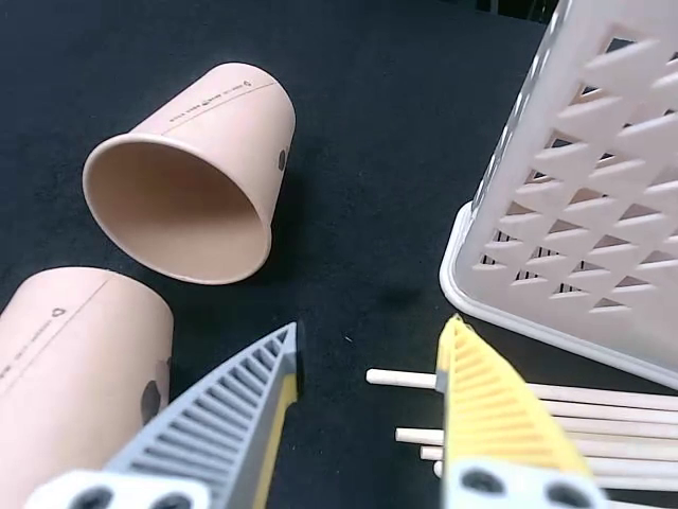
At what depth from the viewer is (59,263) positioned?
0.697 ft

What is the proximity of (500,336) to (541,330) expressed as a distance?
17mm

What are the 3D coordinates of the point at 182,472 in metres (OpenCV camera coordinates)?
(-0.023, 0.036, 0.078)

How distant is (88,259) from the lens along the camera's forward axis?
8.45 inches

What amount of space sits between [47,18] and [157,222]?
21.4cm

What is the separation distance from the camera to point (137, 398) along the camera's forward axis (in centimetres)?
13.7

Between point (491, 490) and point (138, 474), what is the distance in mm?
55

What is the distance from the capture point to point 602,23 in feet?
0.406

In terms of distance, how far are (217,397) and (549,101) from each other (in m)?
0.123

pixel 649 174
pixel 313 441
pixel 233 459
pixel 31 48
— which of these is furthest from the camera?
pixel 31 48

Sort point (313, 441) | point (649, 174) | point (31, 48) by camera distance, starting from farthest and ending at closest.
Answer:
1. point (31, 48)
2. point (313, 441)
3. point (649, 174)

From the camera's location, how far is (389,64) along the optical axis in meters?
0.323

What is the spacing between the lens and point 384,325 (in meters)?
0.206

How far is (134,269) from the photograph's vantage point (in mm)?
213

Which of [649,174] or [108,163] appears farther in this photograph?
[108,163]

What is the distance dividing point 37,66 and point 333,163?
0.192 m

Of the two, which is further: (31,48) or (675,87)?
(31,48)

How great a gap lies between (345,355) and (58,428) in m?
0.107

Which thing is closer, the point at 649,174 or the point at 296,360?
the point at 296,360

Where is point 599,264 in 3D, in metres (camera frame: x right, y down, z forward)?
(0.097, 0.006, 0.173)

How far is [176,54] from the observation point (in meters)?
0.311

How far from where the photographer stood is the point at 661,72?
0.411ft

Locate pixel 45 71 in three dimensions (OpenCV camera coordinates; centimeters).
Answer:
(-17.0, -10.6, 29.0)
